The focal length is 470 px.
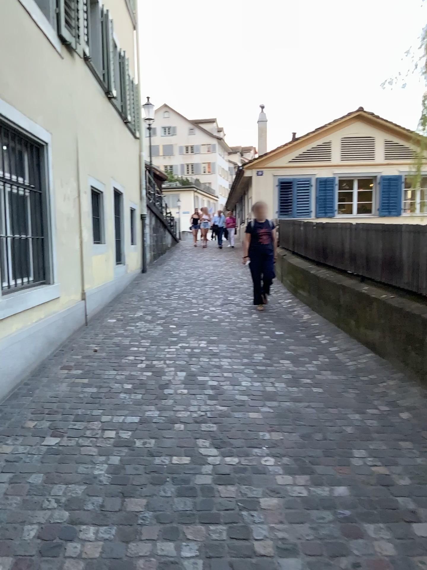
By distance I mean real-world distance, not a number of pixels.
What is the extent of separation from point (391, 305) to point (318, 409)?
140 centimetres

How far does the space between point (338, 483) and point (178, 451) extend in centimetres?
90

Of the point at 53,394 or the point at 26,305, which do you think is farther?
the point at 26,305

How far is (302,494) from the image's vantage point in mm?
2389

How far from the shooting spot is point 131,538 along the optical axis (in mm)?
2035

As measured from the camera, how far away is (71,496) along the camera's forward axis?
7.56 feet

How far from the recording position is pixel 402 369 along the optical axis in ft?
13.3

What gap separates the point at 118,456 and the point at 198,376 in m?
1.44

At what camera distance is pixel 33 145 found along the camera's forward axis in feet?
14.7

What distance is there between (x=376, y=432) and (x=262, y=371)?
1305 mm

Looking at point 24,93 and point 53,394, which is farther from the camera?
point 24,93

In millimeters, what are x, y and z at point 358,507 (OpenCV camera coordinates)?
(705, 1107, 2295)

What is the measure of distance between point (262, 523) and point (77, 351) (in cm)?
288

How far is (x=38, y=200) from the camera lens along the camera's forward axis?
4.56 m

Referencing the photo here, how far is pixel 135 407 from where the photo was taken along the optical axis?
3357mm

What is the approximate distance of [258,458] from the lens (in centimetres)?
272

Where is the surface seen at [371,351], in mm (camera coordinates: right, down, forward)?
(1580, 726, 4715)

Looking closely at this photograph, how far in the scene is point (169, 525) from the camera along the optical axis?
84.1 inches

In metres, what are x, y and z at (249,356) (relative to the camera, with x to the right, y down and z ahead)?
(0.36, 0.76, 4.67)

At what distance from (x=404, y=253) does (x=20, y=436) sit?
3449 mm
